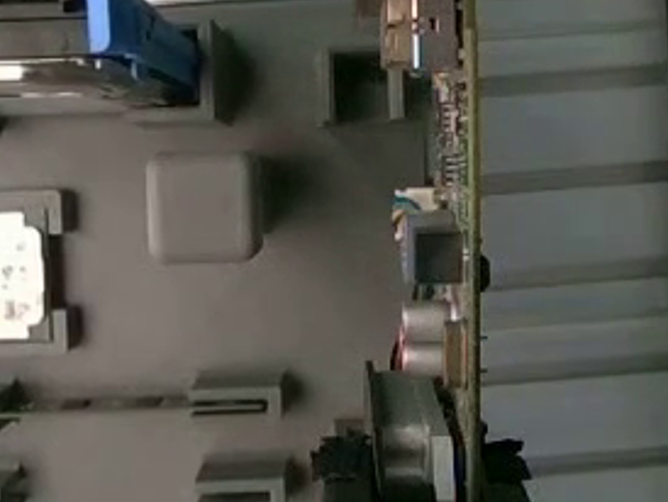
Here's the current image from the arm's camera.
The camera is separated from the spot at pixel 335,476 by 13.8 cm.
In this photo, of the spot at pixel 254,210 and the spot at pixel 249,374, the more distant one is the spot at pixel 249,374.
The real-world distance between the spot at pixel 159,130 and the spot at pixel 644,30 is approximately 20.2 cm.
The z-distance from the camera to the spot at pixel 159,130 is 38.9 cm.
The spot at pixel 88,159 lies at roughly 39.2 cm from the camera.
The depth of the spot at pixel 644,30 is 38.3 cm.
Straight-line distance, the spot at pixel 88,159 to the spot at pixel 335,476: 28.1 cm.
